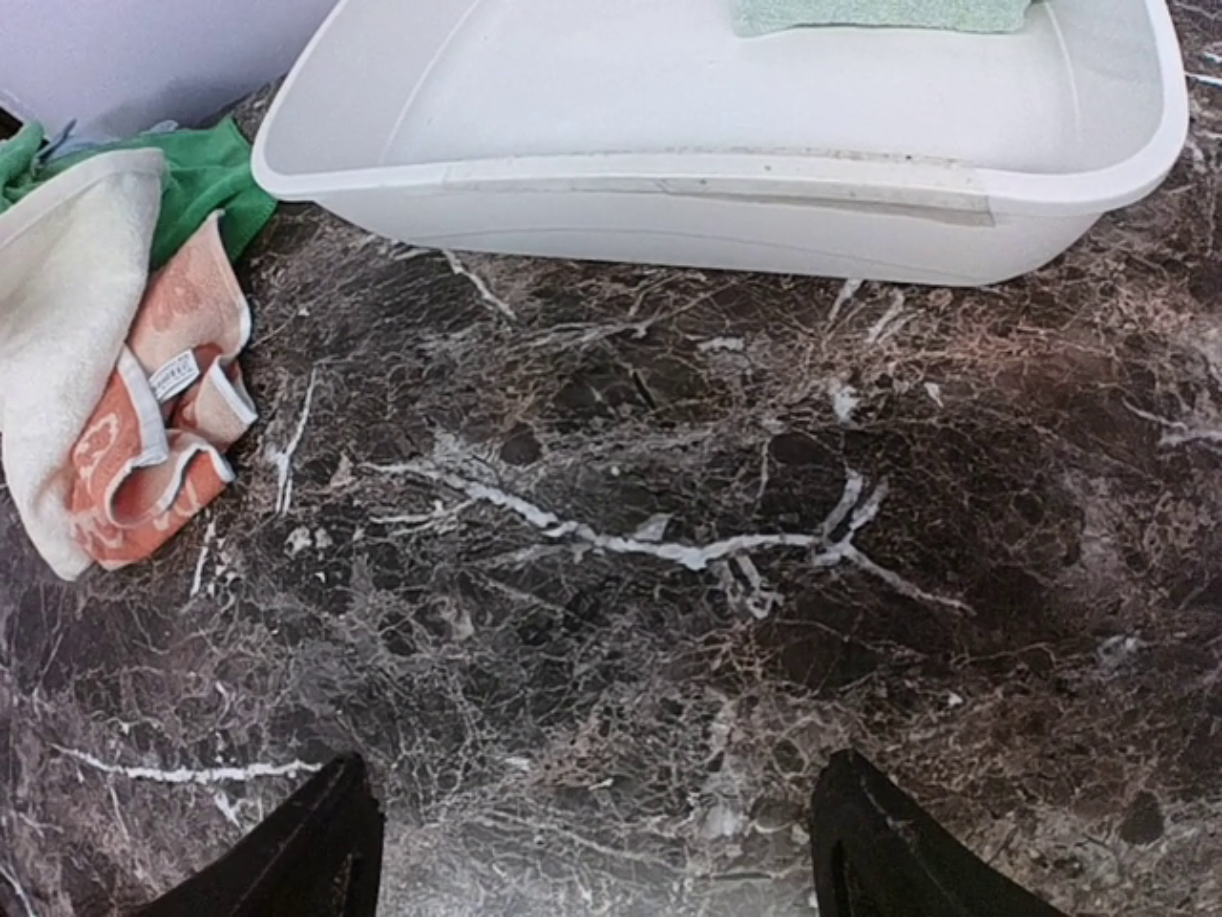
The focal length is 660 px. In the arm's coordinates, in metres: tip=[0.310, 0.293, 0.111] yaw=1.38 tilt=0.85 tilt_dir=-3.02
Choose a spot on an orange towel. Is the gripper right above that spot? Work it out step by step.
Orange towel: at (172, 411)
Going straight down, the gripper lands at: (707, 741)
Error right in the image: about -0.258 m
Error up in the image: about 0.140 m
Image right, in the arm's axes = (cos(yaw), sin(yaw)) = (cos(1.38), sin(1.38)) = (0.190, 0.982)
Image up, in the arm's axes = (-sin(yaw), cos(yaw)) = (-0.982, 0.190)
Move = error right * image right + error up * image up = -0.258 * (0.190, 0.982) + 0.140 * (-0.982, 0.190) = (-0.187, -0.227) m
New position = tip + move = (0.310, 0.293) + (-0.187, -0.227) = (0.123, 0.066) m
Length of the move = sqrt((-0.187)^2 + (-0.227)^2) = 0.294 m
Lined up (within 0.02 m)? 0.294 >= 0.02, so no
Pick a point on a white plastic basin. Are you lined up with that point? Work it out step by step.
White plastic basin: at (566, 128)
Going straight down, the gripper lands at: (707, 741)
Error right in the image: about -0.047 m
Error up in the image: about 0.257 m
Image right, in the arm's axes = (cos(yaw), sin(yaw)) = (cos(1.38), sin(1.38)) = (0.190, 0.982)
Image up, in the arm's axes = (-sin(yaw), cos(yaw)) = (-0.982, 0.190)
Move = error right * image right + error up * image up = -0.047 * (0.190, 0.982) + 0.257 * (-0.982, 0.190) = (-0.261, 0.003) m
New position = tip + move = (0.310, 0.293) + (-0.261, 0.003) = (0.049, 0.296) m
Length of the move = sqrt((-0.261)^2 + 0.003^2) = 0.261 m
Lined up (within 0.02 m)? 0.261 >= 0.02, so no
